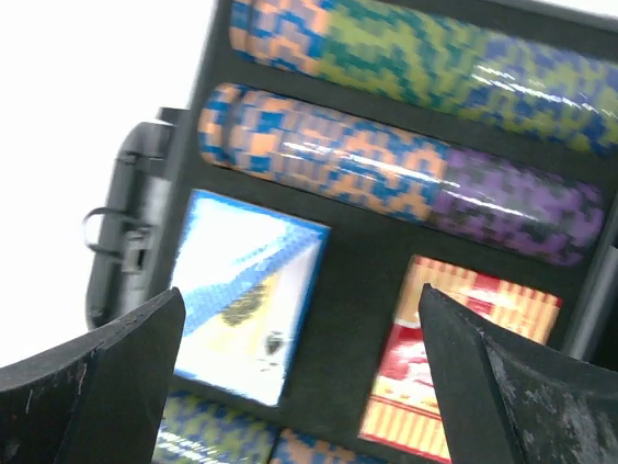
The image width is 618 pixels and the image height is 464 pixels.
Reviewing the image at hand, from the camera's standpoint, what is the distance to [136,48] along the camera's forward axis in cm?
26.7

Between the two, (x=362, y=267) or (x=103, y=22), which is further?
(x=103, y=22)

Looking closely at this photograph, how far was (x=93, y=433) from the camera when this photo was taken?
0.089 m

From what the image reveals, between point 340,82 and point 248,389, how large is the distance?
0.151 m

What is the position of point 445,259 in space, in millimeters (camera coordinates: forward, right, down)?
(199, 64, 13)

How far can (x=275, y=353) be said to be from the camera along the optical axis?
204 mm

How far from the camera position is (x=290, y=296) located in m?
0.201

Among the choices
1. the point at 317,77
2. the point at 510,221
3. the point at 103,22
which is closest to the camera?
the point at 510,221

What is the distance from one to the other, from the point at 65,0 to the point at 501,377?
1.044ft

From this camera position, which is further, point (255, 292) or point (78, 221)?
point (78, 221)

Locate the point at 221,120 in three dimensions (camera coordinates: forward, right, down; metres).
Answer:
(0.195, -0.039, -0.050)

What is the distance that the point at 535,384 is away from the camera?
0.069 metres

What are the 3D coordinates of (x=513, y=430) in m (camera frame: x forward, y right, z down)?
(0.077, 0.038, 0.037)

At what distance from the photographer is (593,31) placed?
0.184m

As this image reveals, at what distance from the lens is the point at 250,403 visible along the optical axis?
0.704 ft

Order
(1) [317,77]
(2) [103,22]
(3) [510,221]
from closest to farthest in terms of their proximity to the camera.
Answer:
(3) [510,221] → (1) [317,77] → (2) [103,22]

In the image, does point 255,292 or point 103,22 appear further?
point 103,22

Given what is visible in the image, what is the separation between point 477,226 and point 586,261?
5.6cm

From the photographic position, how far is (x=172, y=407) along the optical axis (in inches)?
8.41

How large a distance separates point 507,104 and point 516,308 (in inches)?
3.48

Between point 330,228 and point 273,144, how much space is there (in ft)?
0.156

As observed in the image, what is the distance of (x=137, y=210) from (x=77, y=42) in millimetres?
114

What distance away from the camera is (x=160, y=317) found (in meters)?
0.127
